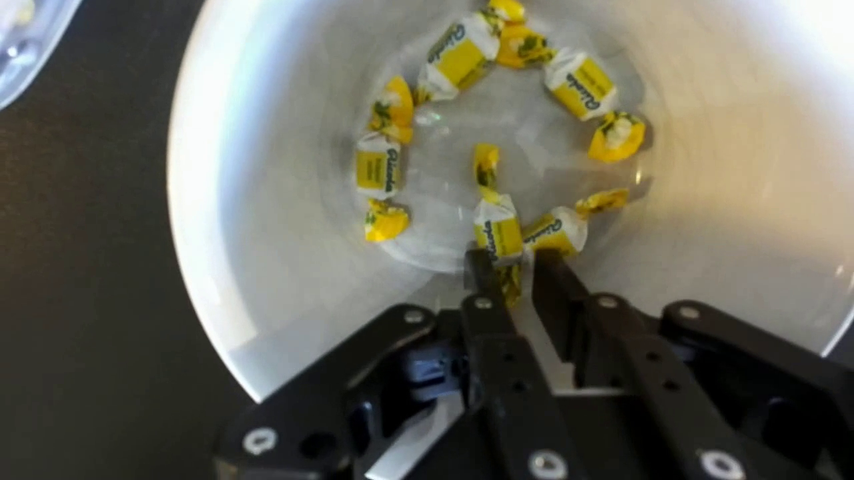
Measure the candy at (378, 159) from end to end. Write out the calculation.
Real size ≈ 2.1 cm
Edge pixels: (378, 132), (378, 199)
Apparent size = 199 - 132 = 67 px
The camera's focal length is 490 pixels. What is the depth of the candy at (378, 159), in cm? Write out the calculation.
Distance from the camera = focal length * real size / apparent size = 490 * 2.1 / 67 = 15.4 cm
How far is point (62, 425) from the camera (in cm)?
22.0
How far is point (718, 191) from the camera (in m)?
0.153
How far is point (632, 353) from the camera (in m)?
0.099
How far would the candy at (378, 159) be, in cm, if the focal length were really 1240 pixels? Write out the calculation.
Distance from the camera = focal length * real size / apparent size = 1240 * 2.1 / 67 = 38.9 cm
